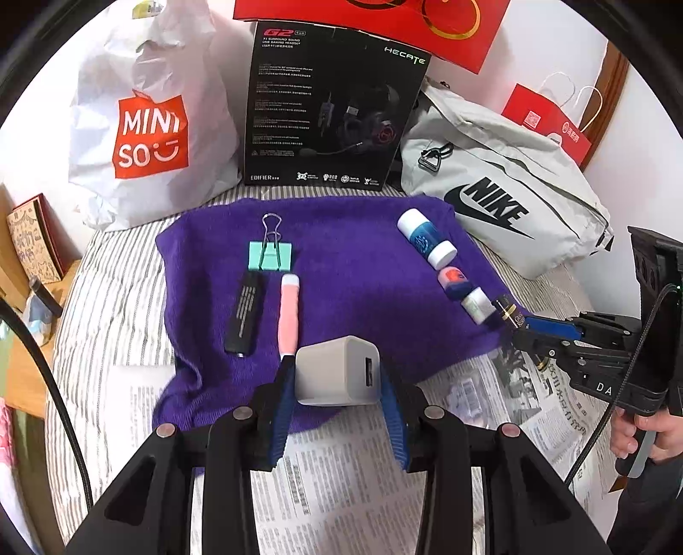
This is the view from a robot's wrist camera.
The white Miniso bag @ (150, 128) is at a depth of 0.16 metres.
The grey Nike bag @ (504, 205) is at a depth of 0.30 metres.
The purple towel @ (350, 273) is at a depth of 0.27 metres.
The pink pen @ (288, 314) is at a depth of 0.21 metres.
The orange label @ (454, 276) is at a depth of 0.27 metres.
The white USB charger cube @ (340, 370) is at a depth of 0.10 metres.
